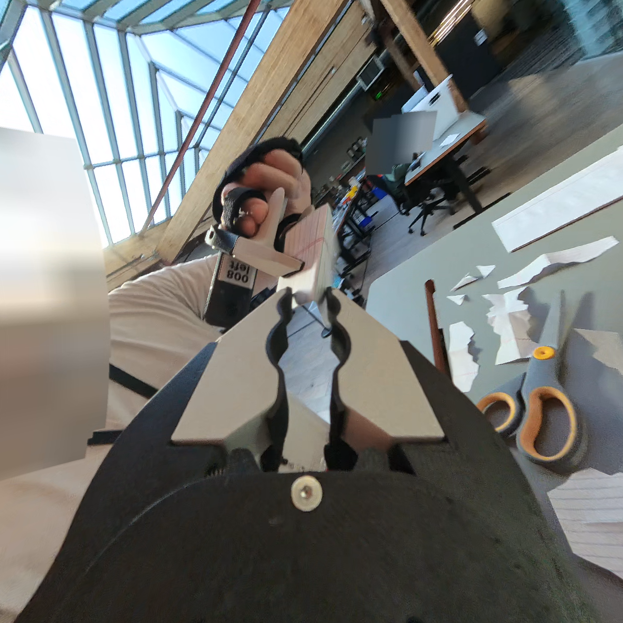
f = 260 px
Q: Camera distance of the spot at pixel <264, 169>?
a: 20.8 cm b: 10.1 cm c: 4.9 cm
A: a
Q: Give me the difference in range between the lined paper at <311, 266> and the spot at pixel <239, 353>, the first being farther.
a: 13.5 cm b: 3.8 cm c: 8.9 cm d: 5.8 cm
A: d
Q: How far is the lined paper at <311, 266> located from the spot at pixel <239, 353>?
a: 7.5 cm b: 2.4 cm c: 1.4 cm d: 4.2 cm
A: a
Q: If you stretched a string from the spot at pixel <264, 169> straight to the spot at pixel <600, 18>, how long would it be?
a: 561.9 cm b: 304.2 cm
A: a
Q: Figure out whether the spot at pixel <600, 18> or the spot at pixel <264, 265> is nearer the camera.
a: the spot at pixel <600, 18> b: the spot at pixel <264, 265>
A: b
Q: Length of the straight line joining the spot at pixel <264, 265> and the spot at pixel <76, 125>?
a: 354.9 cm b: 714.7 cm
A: b
